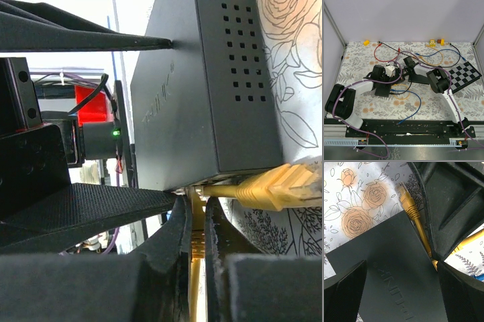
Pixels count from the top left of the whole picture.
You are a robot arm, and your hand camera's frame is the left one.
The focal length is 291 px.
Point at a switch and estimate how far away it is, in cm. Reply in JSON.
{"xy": [196, 100], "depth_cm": 10.5}
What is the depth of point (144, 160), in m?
0.204
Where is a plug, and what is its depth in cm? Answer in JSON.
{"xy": [310, 182], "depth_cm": 7.9}
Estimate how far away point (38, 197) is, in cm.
16.2
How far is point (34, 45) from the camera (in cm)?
10.4
